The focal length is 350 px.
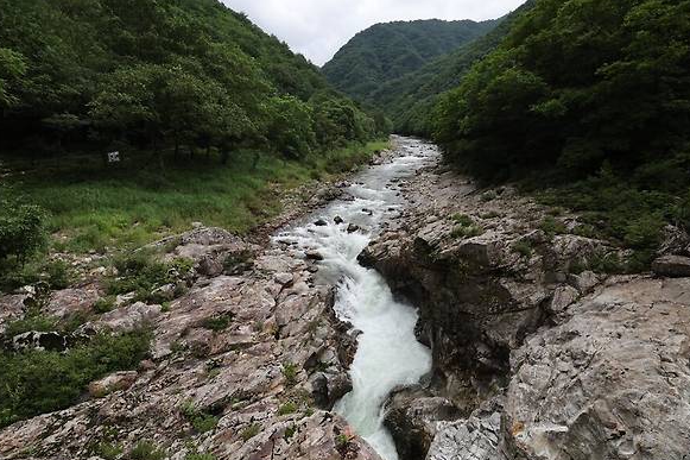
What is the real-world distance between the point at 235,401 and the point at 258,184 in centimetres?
2041

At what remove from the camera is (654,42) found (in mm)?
12047

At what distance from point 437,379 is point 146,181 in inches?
784

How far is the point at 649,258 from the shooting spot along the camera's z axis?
9692 millimetres

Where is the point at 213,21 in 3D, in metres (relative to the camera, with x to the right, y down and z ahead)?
(-25.26, -39.61, 67.74)

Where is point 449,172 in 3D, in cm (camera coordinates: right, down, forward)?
(911, -496, 3124)

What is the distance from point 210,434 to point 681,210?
524 inches

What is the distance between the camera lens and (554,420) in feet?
22.9

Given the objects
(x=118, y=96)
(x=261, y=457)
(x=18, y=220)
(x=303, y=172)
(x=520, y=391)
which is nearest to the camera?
(x=261, y=457)

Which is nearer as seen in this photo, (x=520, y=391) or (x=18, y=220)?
(x=520, y=391)

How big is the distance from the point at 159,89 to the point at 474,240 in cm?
1955

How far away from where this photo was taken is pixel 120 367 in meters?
8.81

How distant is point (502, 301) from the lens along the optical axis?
436 inches

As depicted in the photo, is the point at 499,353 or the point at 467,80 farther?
the point at 467,80

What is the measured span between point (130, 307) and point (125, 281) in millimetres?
1633

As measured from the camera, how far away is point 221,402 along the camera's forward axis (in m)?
8.28

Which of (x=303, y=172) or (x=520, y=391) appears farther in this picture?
(x=303, y=172)

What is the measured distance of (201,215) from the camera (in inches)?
784

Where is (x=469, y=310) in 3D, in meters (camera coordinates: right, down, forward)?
(4.18, 2.73, 11.88)

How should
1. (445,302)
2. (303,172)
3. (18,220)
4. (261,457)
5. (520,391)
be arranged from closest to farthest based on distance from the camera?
1. (261,457)
2. (520,391)
3. (18,220)
4. (445,302)
5. (303,172)

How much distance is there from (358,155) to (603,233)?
37569 mm

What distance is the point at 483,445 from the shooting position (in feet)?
25.3

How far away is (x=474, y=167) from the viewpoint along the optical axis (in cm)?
2382
